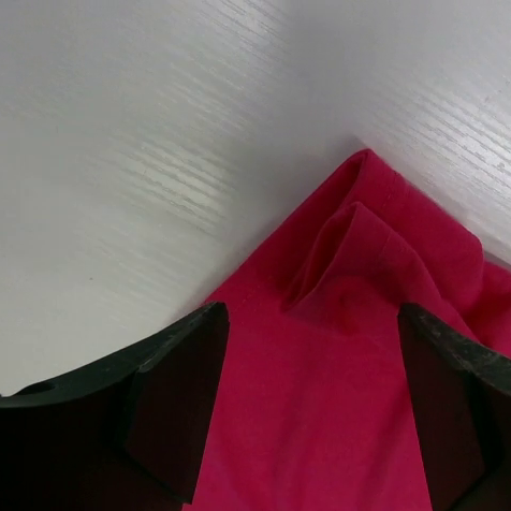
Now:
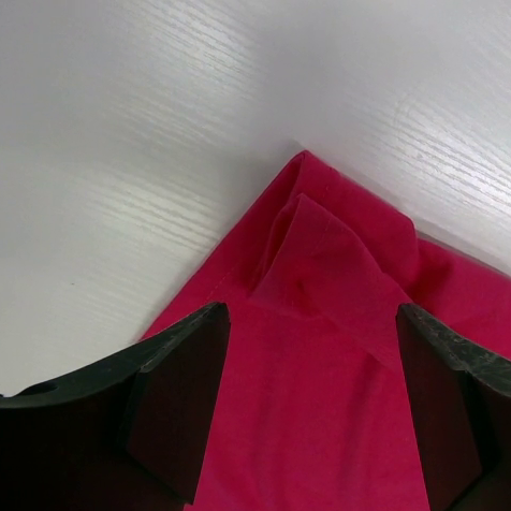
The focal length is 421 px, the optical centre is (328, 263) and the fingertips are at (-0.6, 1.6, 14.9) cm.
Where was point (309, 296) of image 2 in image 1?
[350, 313]
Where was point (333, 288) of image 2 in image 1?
[381, 308]
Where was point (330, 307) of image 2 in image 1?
[373, 327]
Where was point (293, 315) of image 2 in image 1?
[331, 332]
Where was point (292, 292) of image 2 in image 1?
[333, 308]
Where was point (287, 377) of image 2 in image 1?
[317, 395]
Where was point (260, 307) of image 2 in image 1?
[295, 322]
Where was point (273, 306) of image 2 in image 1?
[309, 322]
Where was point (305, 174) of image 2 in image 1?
[365, 176]
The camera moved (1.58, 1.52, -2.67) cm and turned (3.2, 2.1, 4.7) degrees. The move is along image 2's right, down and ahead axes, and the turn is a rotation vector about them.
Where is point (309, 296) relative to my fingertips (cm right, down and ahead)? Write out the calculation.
Same point in image 1: (350, 313)
Lens distortion: small
Without the rotation = (350, 313) rotated by (-3.2, -2.1, -4.7) degrees = (340, 336)
Parallax in y = 336 - 296 = 40 px
Pixels from centre = 336 - 263 = 73 px
Depth = (focal length * move down - pixels from centre * move ahead) / parallax = (421 * 1.52 - 73 * (-2.67)) / 40 = (639.92 - (-194.91)) / 40 = 834.83 / 40 = 20.9 cm
Right of the camera = (x - centre x) * depth / focal length = (309 - 328) * 20.9 / 421 = -0.9 cm
Down from the camera = (y - centre y) * depth / focal length = (296 - 263) * 20.9 / 421 = 1.6 cm
Offset = (right, down, depth) - fingertips = (-0.9, 1.6, 20.9) - (-0.6, 1.6, 14.9) = (-0.3, 0.0, 6.0) cm
Between the fingers? no
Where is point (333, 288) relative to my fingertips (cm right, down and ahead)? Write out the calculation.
Same point in image 1: (381, 308)
Lens distortion: small
Without the rotation = (381, 308) rotated by (-3.2, -2.1, -4.7) degrees = (370, 328)
Parallax in y = 328 - 288 = 40 px
Pixels from centre = 328 - 263 = 65 px
Depth = (focal length * move down - pixels from centre * move ahead) / parallax = (421 * 1.52 - 65 * (-2.67)) / 40 = (639.92 - (-173.55)) / 40 = 813.47 / 40 = 20.3 cm
Right of the camera = (x - centre x) * depth / focal length = (333 - 328) * 20.3 / 421 = 0.2 cm
Down from the camera = (y - centre y) * depth / focal length = (288 - 263) * 20.3 / 421 = 1.2 cm
Offset = (right, down, depth) - fingertips = (0.2, 1.2, 20.3) - (-0.6, 1.6, 14.9) = (0.8, -0.4, 5.4) cm
Between the fingers? no
